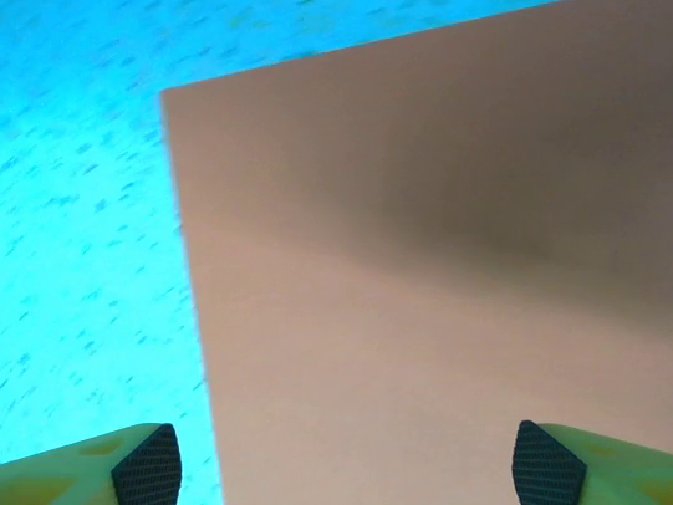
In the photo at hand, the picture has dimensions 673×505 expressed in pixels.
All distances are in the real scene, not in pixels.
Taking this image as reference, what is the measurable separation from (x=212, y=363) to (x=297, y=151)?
84 millimetres

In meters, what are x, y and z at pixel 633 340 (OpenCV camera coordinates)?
(0.084, 0.025, 0.136)

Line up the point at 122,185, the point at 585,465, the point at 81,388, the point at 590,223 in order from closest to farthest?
1. the point at 585,465
2. the point at 590,223
3. the point at 122,185
4. the point at 81,388

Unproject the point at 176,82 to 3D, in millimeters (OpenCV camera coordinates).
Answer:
(-55, -58, 168)

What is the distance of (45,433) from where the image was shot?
213mm

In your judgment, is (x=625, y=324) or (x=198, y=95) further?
(x=198, y=95)

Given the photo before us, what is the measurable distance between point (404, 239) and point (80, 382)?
0.150 m

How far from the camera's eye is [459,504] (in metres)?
0.158

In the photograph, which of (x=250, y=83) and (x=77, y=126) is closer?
(x=250, y=83)

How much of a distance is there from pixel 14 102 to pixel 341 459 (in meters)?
0.185

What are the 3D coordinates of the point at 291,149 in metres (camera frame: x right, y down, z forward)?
(-0.014, -0.033, 0.159)

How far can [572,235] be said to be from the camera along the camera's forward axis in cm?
13.7

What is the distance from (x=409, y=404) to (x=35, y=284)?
0.160m

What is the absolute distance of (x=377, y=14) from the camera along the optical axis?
14.5 centimetres

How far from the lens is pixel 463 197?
5.70 inches

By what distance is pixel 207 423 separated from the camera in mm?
185

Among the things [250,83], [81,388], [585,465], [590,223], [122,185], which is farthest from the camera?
[81,388]

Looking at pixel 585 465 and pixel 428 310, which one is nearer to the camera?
pixel 585 465

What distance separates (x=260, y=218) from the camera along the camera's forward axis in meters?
0.166

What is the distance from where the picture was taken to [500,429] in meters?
0.151

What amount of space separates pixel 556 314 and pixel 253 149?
10.8 cm

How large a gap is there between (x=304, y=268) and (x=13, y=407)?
0.159 m

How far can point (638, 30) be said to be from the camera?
0.125 m
